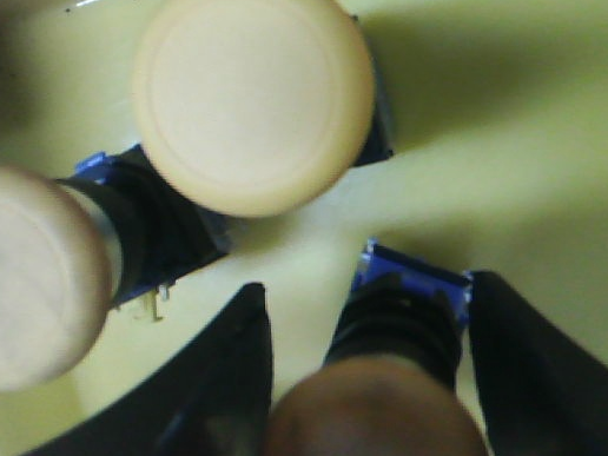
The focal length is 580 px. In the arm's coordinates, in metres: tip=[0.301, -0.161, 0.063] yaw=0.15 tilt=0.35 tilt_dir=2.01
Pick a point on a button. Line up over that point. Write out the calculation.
Button: pixel (380, 408)
Where the gripper would land: (379, 323)
Gap right in the picture ~ 0.003 m
Gap up in the picture ~ 0.000 m
Picture right, in the arm's axes = (cos(yaw), sin(yaw)) = (cos(0.15), sin(0.15)) = (0.989, 0.149)
Picture up, in the arm's axes = (-sin(yaw), cos(yaw)) = (-0.149, 0.989)
Move = gap right * picture right + gap up * picture up = 0.003 * (0.989, 0.149) + 0.000 * (-0.149, 0.989) = (0.003, 0.000) m
New position = tip + move = (0.301, -0.161) + (0.003, 0.000) = (0.304, -0.161) m
Length of the move = sqrt(0.003**2 + 0.000**2) = 0.003 m
Lined up before moving (within 0.02 m)? 0.003 < 0.02, so yes
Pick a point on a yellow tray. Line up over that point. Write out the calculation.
Yellow tray: pixel (580, 72)
Where the gripper would land: (379, 323)
Gap right in the picture ~ 0.051 m
Gap up in the picture ~ 0.055 m
Picture right, in the arm's axes = (cos(yaw), sin(yaw)) = (cos(0.15), sin(0.15)) = (0.989, 0.149)
Picture up, in the arm's axes = (-sin(yaw), cos(yaw)) = (-0.149, 0.989)
Move = gap right * picture right + gap up * picture up = 0.051 * (0.989, 0.149) + 0.055 * (-0.149, 0.989) = (0.042, 0.062) m
New position = tip + move = (0.301, -0.161) + (0.042, 0.062) = (0.343, -0.099) m
Length of the move = sqrt(0.042**2 + 0.062**2) = 0.075 m
Lined up before moving (within 0.02 m)? 0.075 >= 0.02, so no
